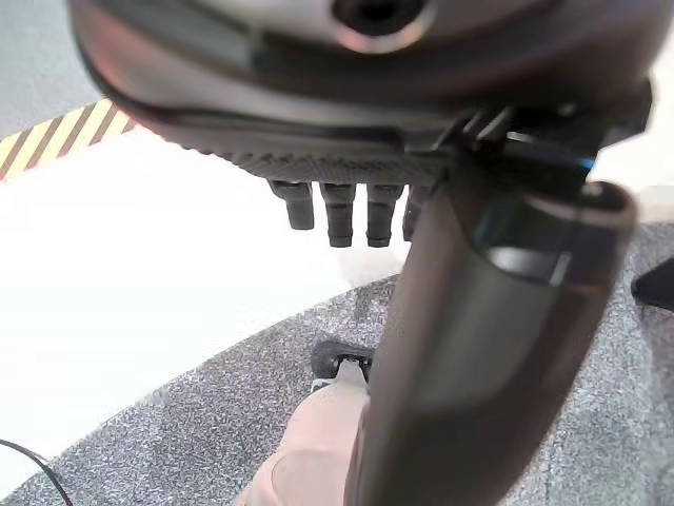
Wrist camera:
Comparing how far the spot at [419, 23] and the spot at [115, 469] are from the camera, the farther is the spot at [115, 469].
The actual distance between the spot at [175, 477] and the spot at [61, 439] is close to 183 mm.
In the real scene, the spot at [115, 469] and the spot at [571, 449] are separated by 680 mm, point to point.
The distance from the camera to the spot at [175, 477] is 468 mm.
